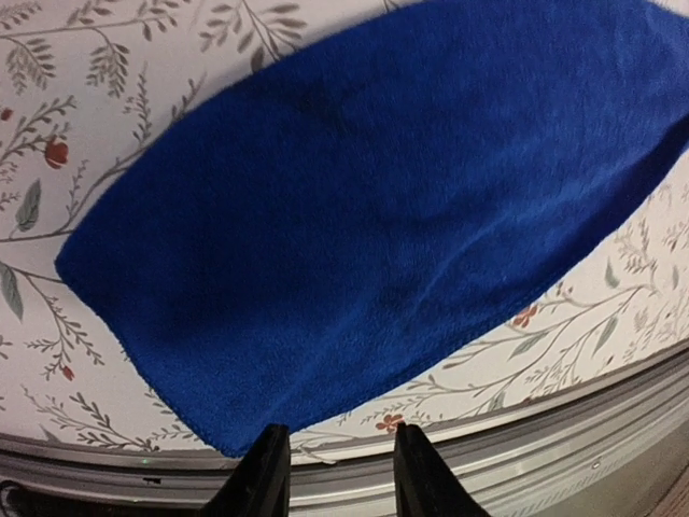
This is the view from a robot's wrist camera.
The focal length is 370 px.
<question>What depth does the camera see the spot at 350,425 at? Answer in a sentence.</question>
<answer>Its depth is about 175 mm.</answer>
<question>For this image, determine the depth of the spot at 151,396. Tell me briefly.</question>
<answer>147 mm from the camera.</answer>
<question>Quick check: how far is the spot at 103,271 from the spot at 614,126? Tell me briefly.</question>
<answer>243 mm or so.</answer>
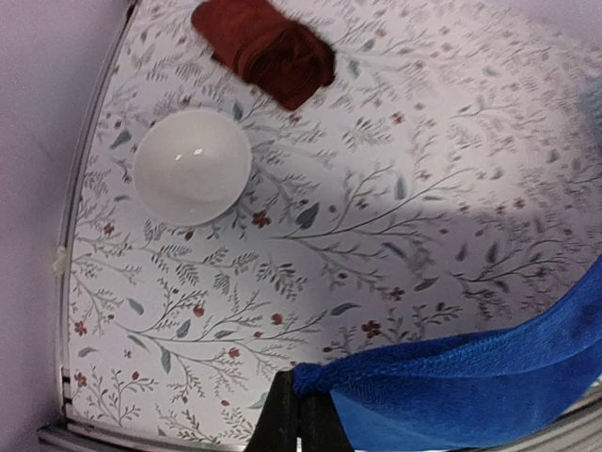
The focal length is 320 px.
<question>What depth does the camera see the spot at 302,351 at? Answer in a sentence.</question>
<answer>Its depth is about 321 mm.</answer>
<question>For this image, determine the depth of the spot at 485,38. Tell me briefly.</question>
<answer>486 mm from the camera.</answer>
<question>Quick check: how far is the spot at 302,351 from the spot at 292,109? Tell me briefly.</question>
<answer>288 mm or so.</answer>
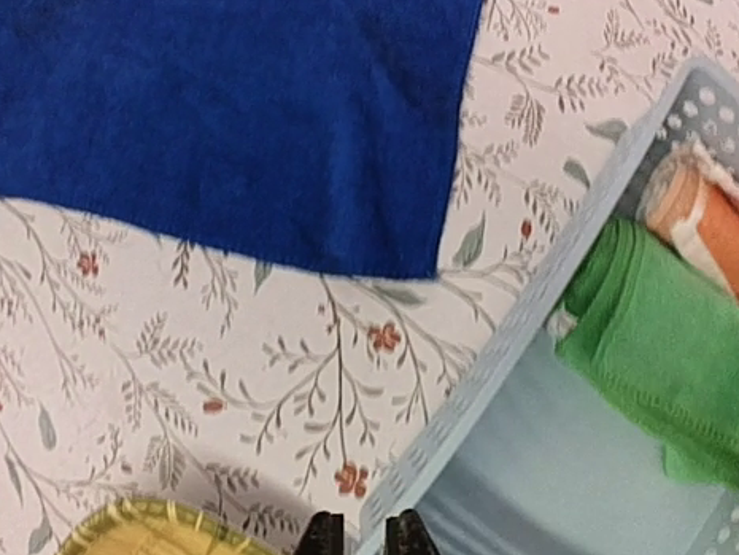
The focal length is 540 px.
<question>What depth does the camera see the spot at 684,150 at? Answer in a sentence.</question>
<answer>Its depth is about 250 mm.</answer>
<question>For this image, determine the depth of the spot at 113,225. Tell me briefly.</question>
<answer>269 mm from the camera.</answer>
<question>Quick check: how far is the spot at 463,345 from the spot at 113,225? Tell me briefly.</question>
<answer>196 mm or so.</answer>
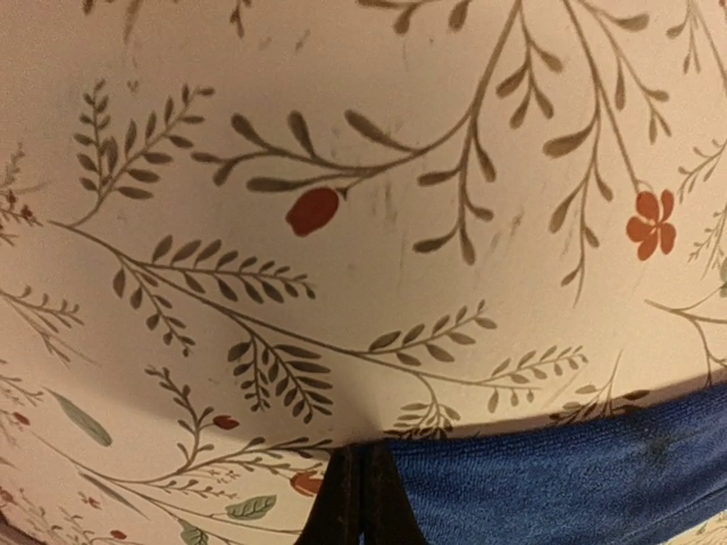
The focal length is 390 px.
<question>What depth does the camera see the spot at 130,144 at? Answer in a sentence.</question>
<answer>Its depth is about 66 mm.</answer>
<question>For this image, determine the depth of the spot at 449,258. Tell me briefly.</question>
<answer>76 mm from the camera.</answer>
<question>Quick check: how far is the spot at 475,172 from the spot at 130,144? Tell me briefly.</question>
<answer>69 mm or so.</answer>
